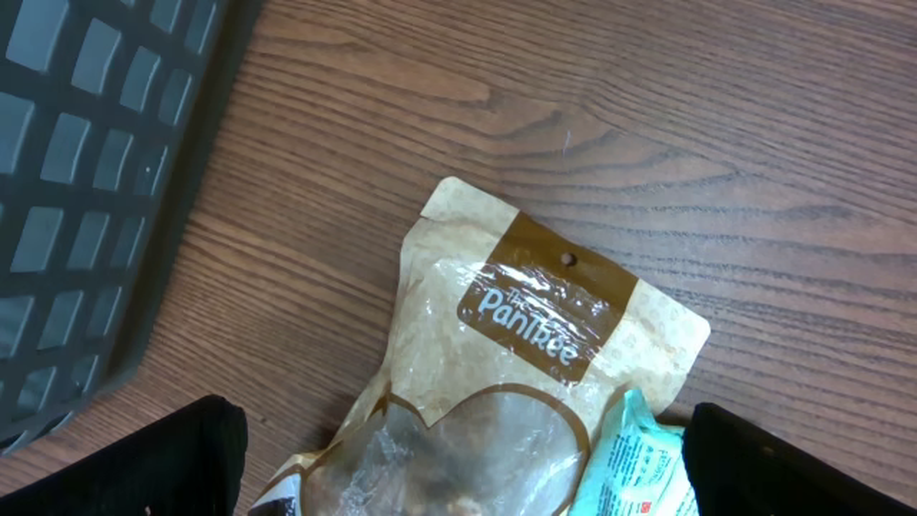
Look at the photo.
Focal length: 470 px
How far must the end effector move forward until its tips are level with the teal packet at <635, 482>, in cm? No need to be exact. Close to 7 centimeters.
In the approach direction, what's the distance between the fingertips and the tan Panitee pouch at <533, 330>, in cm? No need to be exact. 11 centimeters.
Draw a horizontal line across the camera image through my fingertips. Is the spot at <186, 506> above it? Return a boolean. False.
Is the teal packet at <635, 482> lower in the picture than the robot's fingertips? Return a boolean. True.
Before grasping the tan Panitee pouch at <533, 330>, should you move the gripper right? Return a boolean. True
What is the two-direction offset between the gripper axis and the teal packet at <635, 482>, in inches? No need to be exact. In gripper coordinates, pointing the fingers straight at the teal packet at <635, 482> calls for a shift of 3 inches to the right and 4 inches down.
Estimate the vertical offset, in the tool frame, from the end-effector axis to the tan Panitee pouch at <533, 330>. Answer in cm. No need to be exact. The up/down offset of the tan Panitee pouch at <533, 330> from the tool axis, in gripper coordinates, is 6 centimeters down.
